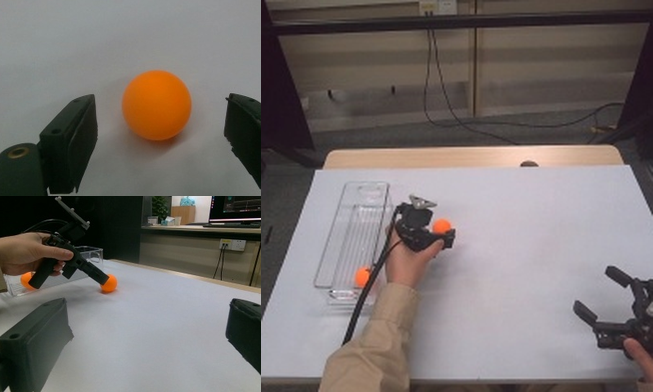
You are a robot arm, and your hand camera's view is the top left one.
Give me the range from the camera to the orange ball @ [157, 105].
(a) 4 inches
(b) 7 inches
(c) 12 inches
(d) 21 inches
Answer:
(a) 4 inches
